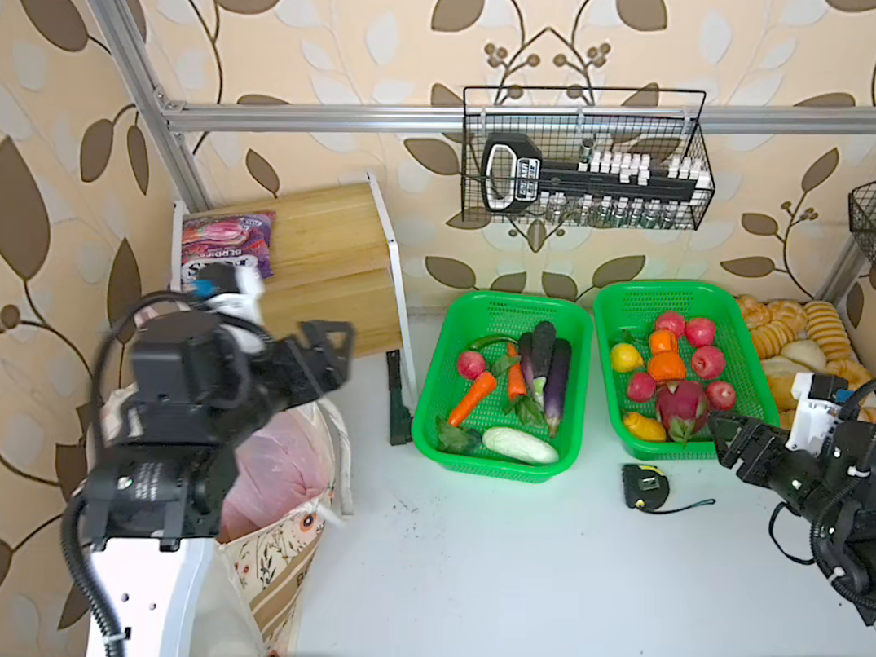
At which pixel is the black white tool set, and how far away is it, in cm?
(513, 175), 84.9 cm
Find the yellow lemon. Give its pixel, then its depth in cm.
(625, 359), 109.0 cm
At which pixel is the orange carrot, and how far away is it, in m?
(485, 384), 1.065 m
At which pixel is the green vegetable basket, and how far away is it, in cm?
(458, 320), 112.9 cm
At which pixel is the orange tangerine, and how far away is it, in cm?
(665, 366), 105.7 cm
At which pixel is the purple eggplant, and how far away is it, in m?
(544, 357), 1.070 m
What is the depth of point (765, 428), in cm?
65.5
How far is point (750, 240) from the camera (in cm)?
112.5
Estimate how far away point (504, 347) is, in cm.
116.2
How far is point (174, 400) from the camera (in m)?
0.43
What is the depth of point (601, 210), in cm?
88.6
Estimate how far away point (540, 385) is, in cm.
104.9
